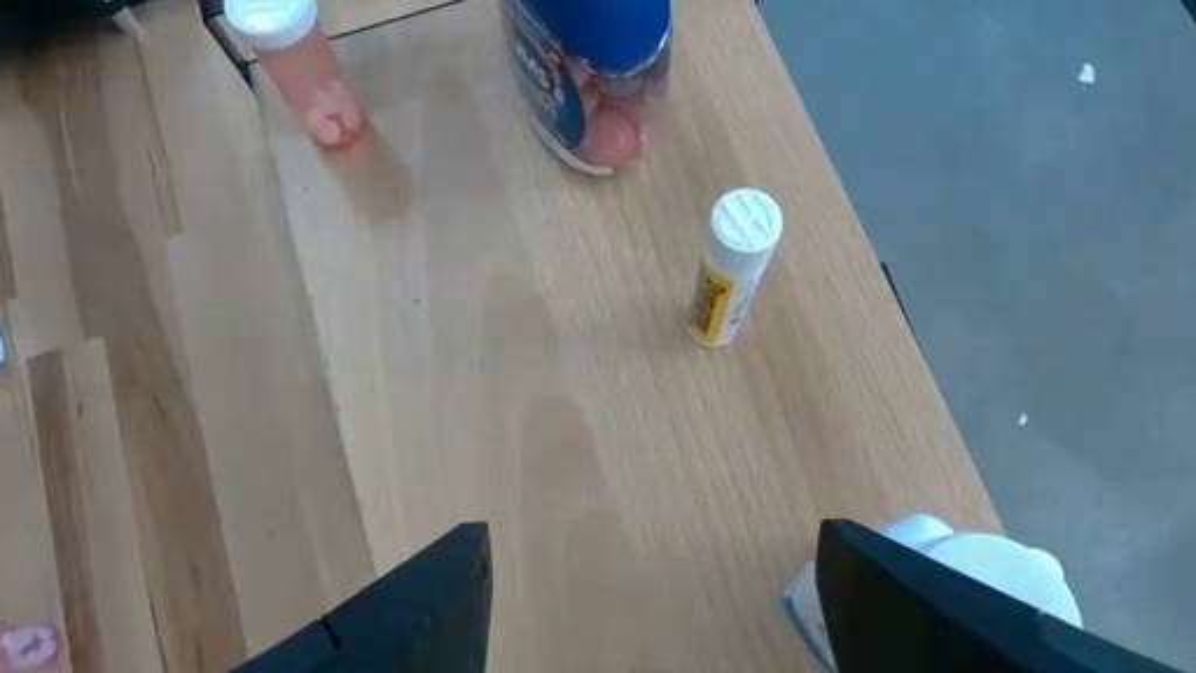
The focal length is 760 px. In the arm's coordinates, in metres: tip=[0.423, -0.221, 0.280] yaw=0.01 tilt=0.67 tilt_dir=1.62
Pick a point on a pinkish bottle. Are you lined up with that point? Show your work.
Pinkish bottle: at (295, 73)
Where the gripper would land, going straight down: (642, 609)
Offset right in the image ≈ -0.112 m
Offset up in the image ≈ 0.166 m
Image right, in the arm's axes = (cos(yaw), sin(yaw)) = (cos(0.01), sin(0.01)) = (1.000, 0.010)
Image up, in the arm's axes = (-sin(yaw), cos(yaw)) = (-0.010, 1.000)
Move = offset right · image right + offset up · image up = -0.112 · (1.000, 0.010) + 0.166 · (-0.010, 1.000) = (-0.114, 0.165) m
New position = tip + move = (0.423, -0.221) + (-0.114, 0.165) = (0.309, -0.056) m
Length of the move = √((-0.114)² + 0.165²) = 0.201 m
Lined up (within 0.02 m)? 0.201 ≥ 0.02, so no
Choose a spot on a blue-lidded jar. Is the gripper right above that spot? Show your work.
Blue-lidded jar: at (587, 45)
Where the gripper would land, going straight down: (642, 609)
Offset right in the image ≈ -0.015 m
Offset up in the image ≈ 0.145 m
Image right, in the arm's axes = (cos(yaw), sin(yaw)) = (cos(0.01), sin(0.01)) = (1.000, 0.010)
Image up, in the arm's axes = (-sin(yaw), cos(yaw)) = (-0.010, 1.000)
Move = offset right · image right + offset up · image up = -0.015 · (1.000, 0.010) + 0.145 · (-0.010, 1.000) = (-0.016, 0.145) m
New position = tip + move = (0.423, -0.221) + (-0.016, 0.145) = (0.407, -0.076) m
Length of the move = √((-0.016)² + 0.145²) = 0.146 m
Lined up (within 0.02 m)? 0.146 ≥ 0.02, so no
